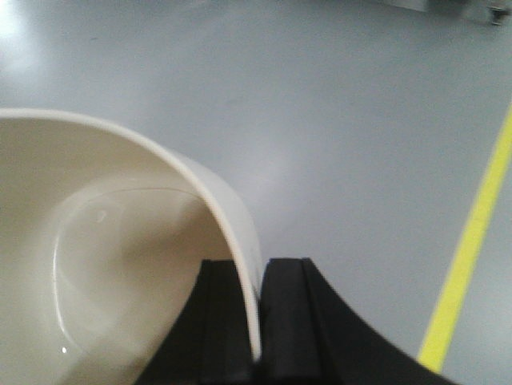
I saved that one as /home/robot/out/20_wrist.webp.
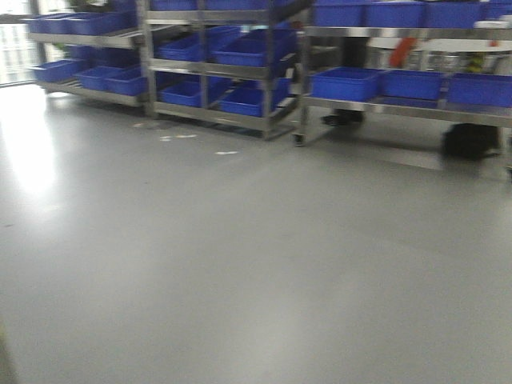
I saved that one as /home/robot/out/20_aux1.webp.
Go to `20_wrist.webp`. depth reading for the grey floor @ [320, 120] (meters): 1.65
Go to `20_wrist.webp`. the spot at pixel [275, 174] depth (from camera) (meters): 1.47
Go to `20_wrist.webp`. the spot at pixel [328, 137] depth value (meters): 1.58
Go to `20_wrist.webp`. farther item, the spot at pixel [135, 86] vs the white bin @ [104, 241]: spot at pixel [135, 86]
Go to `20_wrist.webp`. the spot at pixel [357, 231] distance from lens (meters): 1.29
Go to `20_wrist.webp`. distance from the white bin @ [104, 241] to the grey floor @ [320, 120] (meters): 1.53
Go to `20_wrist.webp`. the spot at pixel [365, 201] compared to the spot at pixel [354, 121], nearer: spot at pixel [365, 201]
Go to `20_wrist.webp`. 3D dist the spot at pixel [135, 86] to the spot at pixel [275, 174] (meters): 0.87
